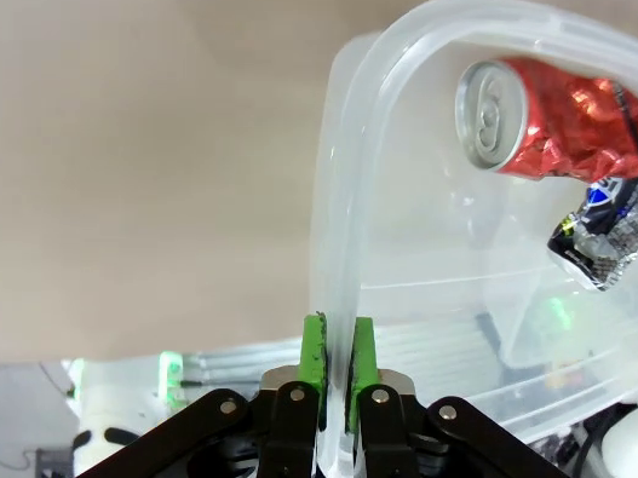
How far off is the red can at <556, 124> from whoever took this picture? A rough figure will do. Say it as you would aloud.
Answer:
Seven inches.
Compute the depth of the spot at <62, 311> in camera coordinates. A rough figure will do. Say it as you would aloud.
Answer:
Sixteen inches.
So how far away from us is the spot at <314, 68> in this picture? A rough figure will do. Say it as you would aloud.
Answer:
Thirteen inches.
From the spot at <162, 87>, how far is the spot at <151, 376>? A rough figure will do. Say it as you would aloud.
Answer:
Eighteen inches.
Depth-wise, which is further back, the spot at <165, 69> or the spot at <174, 392>?
Answer:
The spot at <174, 392>.
Determine whether the spot at <151, 376> is positioned farther from the camera than the spot at <162, 87>.
Answer:
Yes.
From where this photo was taken, how far away is the spot at <42, 448>? A rough figure will do. Say it as you would aloud.
Answer:
Seventy-nine inches.
